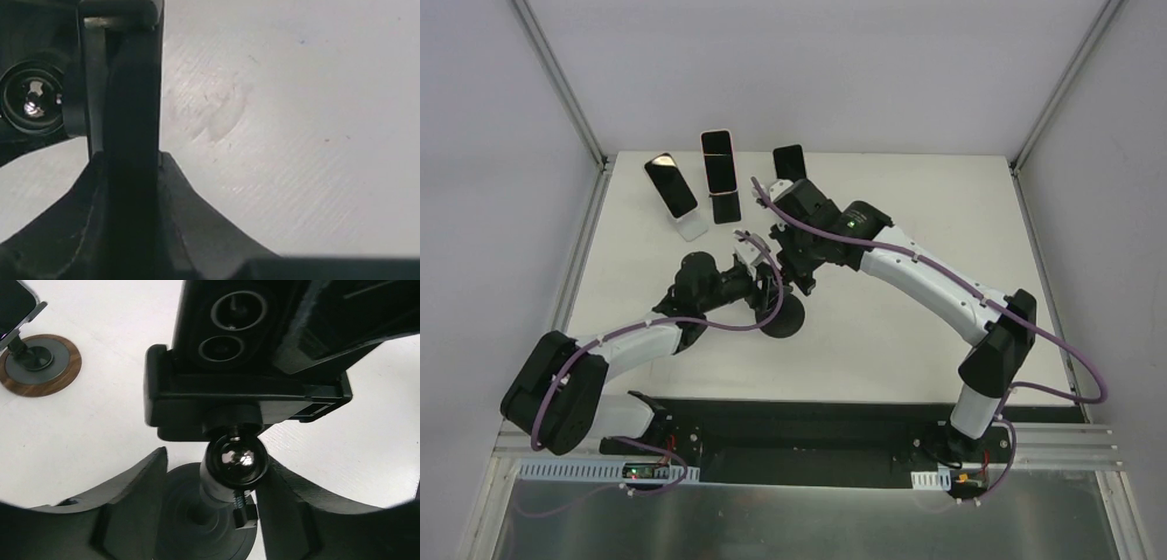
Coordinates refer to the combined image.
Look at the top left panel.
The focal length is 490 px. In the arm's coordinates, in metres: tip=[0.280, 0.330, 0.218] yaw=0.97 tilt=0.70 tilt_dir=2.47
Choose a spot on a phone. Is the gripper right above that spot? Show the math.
Phone: at (134, 78)
Spot straight below the gripper: (133, 161)
Error right in the picture ≈ -0.001 m
Error up in the picture ≈ 0.030 m
Picture right, in the arm's axes = (cos(yaw), sin(yaw)) = (cos(0.97), sin(0.97)) = (0.565, 0.825)
Picture up, in the arm's axes = (-sin(yaw), cos(yaw)) = (-0.825, 0.565)
Move = error right * picture right + error up * picture up = -0.001 * (0.565, 0.825) + 0.030 * (-0.825, 0.565) = (-0.025, 0.016) m
Goal = tip + move = (0.280, 0.330) + (-0.025, 0.016) = (0.255, 0.346) m
Length of the move = sqrt((-0.025)^2 + 0.016^2) = 0.030 m
Lined up (within 0.02 m)? 0.030 >= 0.02, so no
